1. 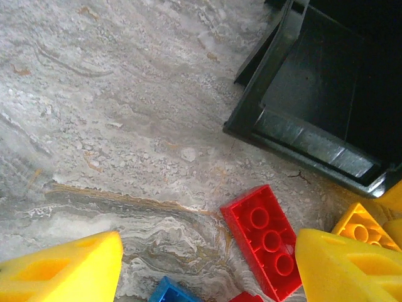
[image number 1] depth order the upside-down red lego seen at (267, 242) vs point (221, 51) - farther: Point (221, 51)
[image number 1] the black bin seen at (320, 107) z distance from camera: 21.3 centimeters
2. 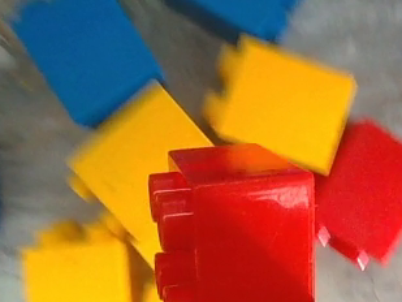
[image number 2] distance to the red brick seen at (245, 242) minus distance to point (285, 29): -11.7 centimeters
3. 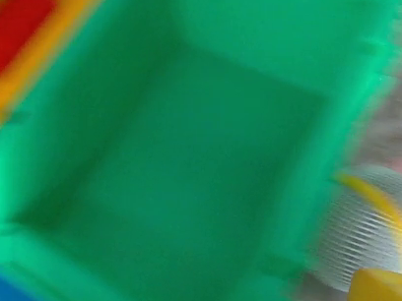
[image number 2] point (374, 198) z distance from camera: 16.6 centimeters
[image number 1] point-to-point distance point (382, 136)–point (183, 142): 14.4 centimeters
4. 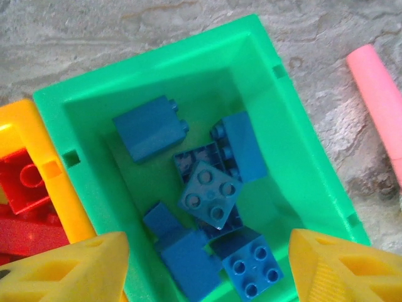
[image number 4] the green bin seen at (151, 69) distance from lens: 12.0 centimeters
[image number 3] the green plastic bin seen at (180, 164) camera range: 21.4 centimeters
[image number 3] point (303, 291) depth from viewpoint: 19.0 centimeters
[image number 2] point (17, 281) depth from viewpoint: 19.3 centimeters
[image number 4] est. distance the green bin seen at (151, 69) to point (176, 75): 2.2 centimeters
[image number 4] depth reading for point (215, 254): 17.4 centimeters
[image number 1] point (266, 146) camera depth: 16.1 centimeters
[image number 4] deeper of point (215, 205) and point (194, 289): Point (215, 205)
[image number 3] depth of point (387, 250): 14.8 centimeters
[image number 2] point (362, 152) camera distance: 16.6 centimeters
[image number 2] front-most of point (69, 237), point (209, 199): Point (209, 199)
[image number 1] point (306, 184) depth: 19.5 centimeters
